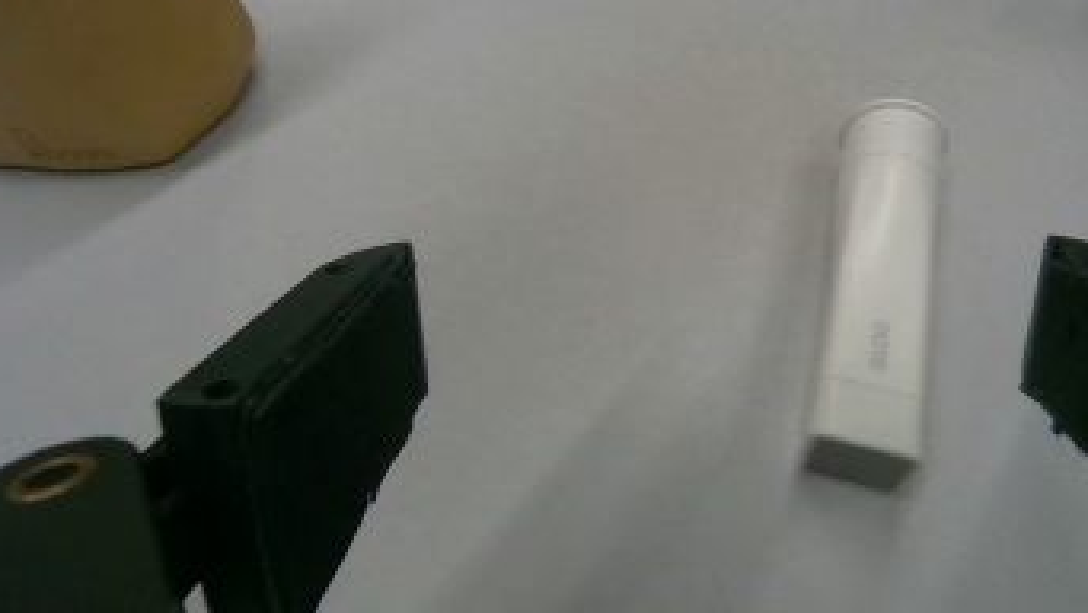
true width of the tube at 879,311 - 0.8 inches
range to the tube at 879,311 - 5.2 inches
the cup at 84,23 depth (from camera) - 6.3 inches
